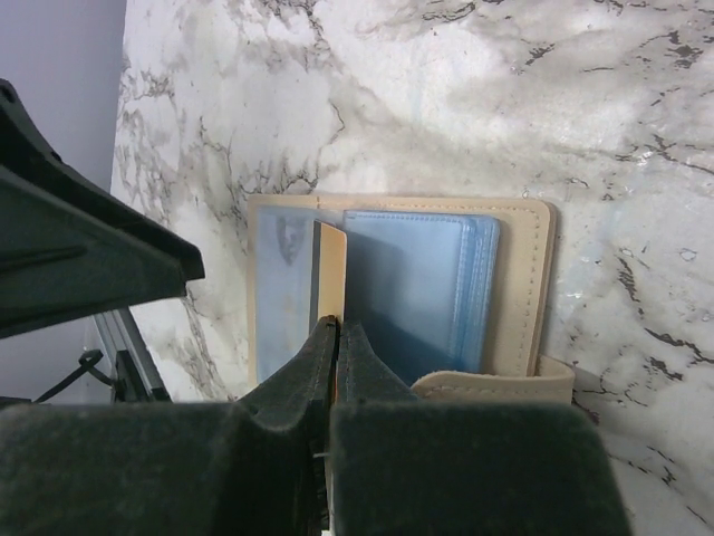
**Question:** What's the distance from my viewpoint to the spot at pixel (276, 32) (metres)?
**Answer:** 0.219 metres

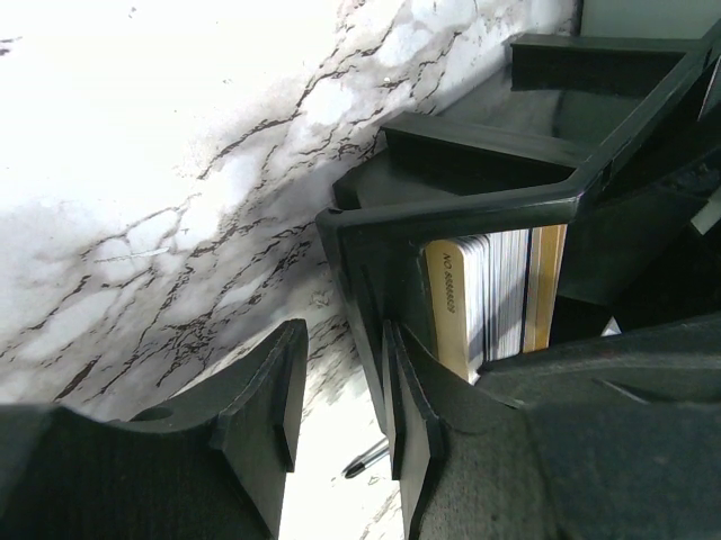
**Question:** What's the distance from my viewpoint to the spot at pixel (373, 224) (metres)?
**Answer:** 0.119 metres

